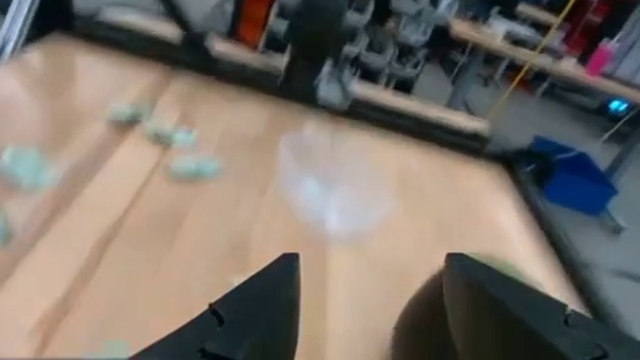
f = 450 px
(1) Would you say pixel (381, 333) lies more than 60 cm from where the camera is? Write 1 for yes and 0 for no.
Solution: 0
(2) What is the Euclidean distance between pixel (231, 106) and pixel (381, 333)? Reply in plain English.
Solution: Pixel (231, 106) and pixel (381, 333) are 38.4 cm apart.
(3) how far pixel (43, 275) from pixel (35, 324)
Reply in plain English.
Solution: Straight-line distance, pixel (43, 275) to pixel (35, 324): 4.3 cm.
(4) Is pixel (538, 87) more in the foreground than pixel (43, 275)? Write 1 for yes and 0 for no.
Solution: 0
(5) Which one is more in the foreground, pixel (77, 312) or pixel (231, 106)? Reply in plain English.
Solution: From the camera's viewpoint, the closer of pixel (77, 312) and pixel (231, 106) is pixel (77, 312).
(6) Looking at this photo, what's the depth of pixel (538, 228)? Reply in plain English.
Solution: Along the camera's viewing axis, pixel (538, 228) is 60.5 cm out.
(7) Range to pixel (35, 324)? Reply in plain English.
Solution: The distance from the camera to pixel (35, 324) comes out to 29.3 cm.
